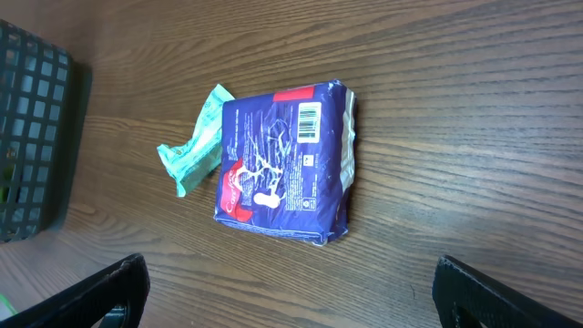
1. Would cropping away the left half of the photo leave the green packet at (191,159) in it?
No.
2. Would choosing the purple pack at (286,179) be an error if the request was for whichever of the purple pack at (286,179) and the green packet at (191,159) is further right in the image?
No.
